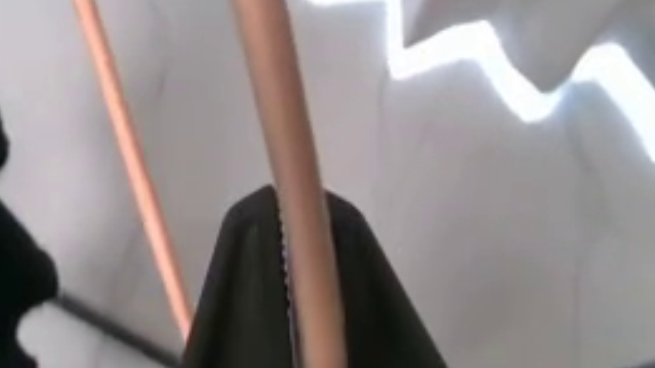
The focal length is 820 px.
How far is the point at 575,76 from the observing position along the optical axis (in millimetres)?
1226

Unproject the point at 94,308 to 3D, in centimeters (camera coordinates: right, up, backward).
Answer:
(-32.2, -17.1, -108.3)

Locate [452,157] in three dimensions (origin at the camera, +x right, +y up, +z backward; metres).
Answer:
(0.176, 0.037, -1.227)

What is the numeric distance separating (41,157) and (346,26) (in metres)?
0.49

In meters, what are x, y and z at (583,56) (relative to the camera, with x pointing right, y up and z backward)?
(0.344, 0.172, -1.181)

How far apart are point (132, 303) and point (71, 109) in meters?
0.30

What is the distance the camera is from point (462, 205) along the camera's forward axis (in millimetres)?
1211

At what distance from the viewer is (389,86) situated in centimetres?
124.4

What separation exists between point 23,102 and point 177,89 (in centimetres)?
22.5

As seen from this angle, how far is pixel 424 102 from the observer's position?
4.085 ft

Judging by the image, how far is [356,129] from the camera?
1221 mm

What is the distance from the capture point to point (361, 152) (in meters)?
1.22

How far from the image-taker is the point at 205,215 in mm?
1150

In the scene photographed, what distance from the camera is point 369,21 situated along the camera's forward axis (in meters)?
1.24

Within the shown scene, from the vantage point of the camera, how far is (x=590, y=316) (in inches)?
46.15
